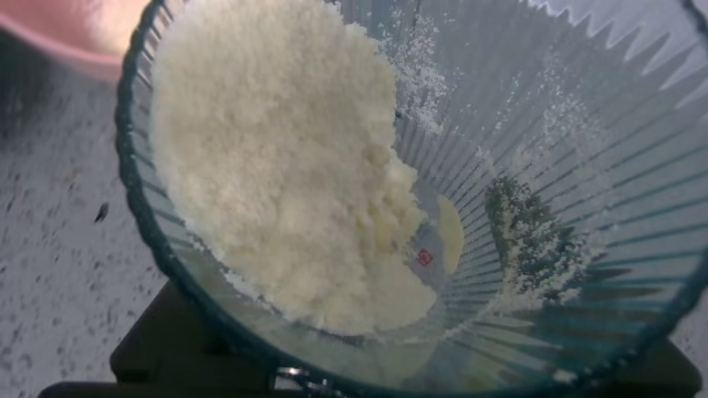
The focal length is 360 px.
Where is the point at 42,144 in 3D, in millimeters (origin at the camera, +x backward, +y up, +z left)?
(-195, 32, 169)

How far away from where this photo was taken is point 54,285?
0.602 feet

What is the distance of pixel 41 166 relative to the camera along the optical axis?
192mm

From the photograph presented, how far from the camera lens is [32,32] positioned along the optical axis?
0.14m

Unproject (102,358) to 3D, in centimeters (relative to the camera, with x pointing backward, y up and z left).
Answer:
(-18.3, -8.0, 12.8)

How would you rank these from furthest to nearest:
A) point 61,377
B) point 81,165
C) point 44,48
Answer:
point 81,165
point 61,377
point 44,48

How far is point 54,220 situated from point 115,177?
36 mm

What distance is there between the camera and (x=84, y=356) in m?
0.18

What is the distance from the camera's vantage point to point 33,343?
0.579 ft

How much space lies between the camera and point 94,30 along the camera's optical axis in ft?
0.67

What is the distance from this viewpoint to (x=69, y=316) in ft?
0.60

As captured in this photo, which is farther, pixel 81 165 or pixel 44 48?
pixel 81 165

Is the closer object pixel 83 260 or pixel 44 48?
pixel 44 48

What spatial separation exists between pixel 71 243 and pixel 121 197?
0.03m

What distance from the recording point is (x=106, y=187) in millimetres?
199

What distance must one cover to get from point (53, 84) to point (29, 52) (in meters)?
0.02

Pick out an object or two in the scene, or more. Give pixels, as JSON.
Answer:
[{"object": "cup", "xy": [554, 144]}]

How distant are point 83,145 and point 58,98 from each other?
1.21 inches
